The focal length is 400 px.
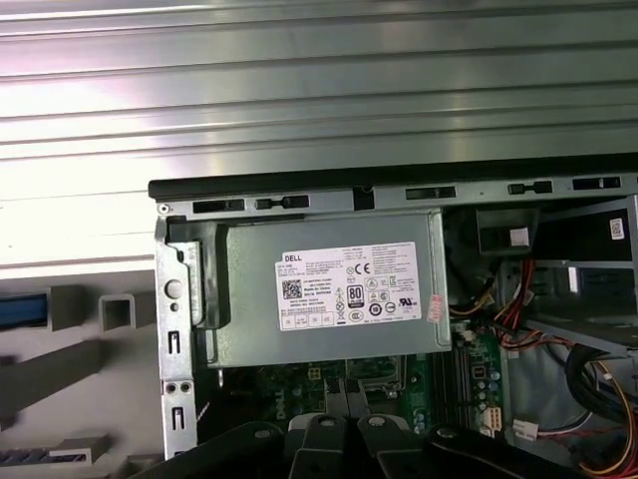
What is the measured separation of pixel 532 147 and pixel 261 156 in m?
0.266

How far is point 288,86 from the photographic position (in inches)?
14.99

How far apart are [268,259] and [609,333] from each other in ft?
0.738

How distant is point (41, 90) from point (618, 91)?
567 mm

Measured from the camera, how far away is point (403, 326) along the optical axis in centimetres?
21.6

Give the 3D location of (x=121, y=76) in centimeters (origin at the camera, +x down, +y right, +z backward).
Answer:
(-16.3, -19.1, -37.7)

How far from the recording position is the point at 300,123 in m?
0.380

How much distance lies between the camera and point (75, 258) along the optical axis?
370 millimetres

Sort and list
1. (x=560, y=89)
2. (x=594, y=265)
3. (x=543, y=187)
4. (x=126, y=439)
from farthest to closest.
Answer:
(x=560, y=89)
(x=126, y=439)
(x=594, y=265)
(x=543, y=187)

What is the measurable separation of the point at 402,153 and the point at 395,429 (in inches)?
12.31

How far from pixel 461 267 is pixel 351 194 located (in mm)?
204

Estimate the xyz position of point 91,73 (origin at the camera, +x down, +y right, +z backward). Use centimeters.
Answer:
(-16.6, -22.0, -37.7)

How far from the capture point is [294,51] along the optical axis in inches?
15.04

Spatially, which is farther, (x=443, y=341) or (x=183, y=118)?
(x=183, y=118)

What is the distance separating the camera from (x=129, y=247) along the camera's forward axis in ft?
1.219

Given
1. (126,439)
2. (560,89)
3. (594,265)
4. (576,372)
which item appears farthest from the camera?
(560,89)

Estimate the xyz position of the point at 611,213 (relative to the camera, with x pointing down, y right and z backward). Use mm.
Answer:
(-19, 179, -238)

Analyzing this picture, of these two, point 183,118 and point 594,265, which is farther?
point 183,118

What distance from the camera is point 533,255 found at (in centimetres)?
32.2

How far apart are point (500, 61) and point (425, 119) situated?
0.319 feet

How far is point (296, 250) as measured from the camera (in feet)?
0.709

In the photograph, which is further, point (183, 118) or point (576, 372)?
point (183, 118)

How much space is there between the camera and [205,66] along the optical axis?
380 mm
